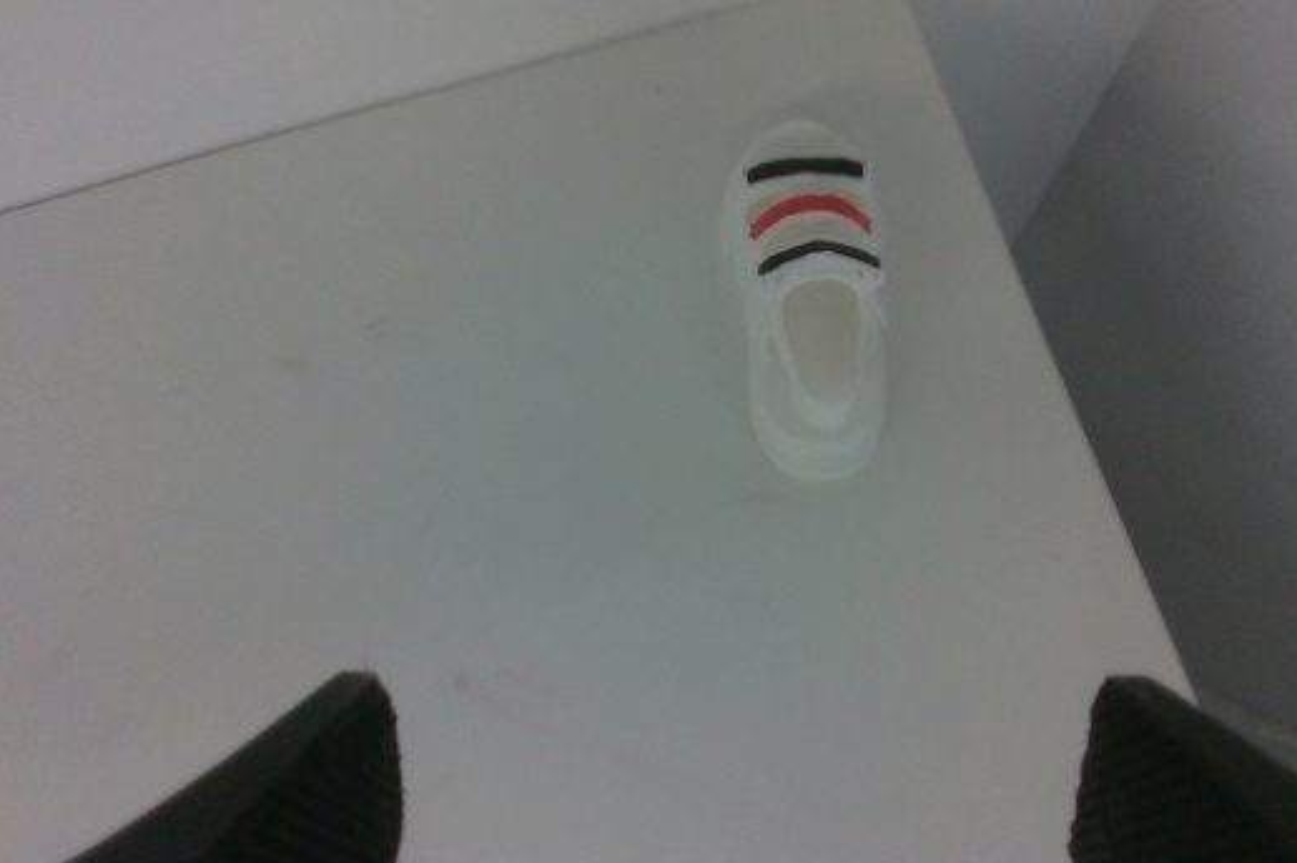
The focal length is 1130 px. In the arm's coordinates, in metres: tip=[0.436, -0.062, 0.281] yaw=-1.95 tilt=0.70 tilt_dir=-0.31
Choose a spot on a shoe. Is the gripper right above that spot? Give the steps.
Shoe: at (816, 312)
Going straight down, the gripper lands at: (744, 832)
Error right in the picture ≈ 0.029 m
Error up in the picture ≈ 0.175 m
Picture right, in the arm's axes = (cos(yaw), sin(yaw)) = (cos(-1.95), sin(-1.95)) = (-0.370, -0.929)
Picture up, in the arm's axes = (-sin(yaw), cos(yaw)) = (0.929, -0.370)
Move = error right · picture right + error up · picture up = 0.029 · (-0.370, -0.929) + 0.175 · (0.929, -0.370) = (0.152, -0.092) m
Target = tip + move = (0.436, -0.062) + (0.152, -0.092) = (0.588, -0.154) m
Length of the move = √(0.152² + (-0.092)²) = 0.178 m
Lined up (within 0.02 m)? 0.178 ≥ 0.02, so no
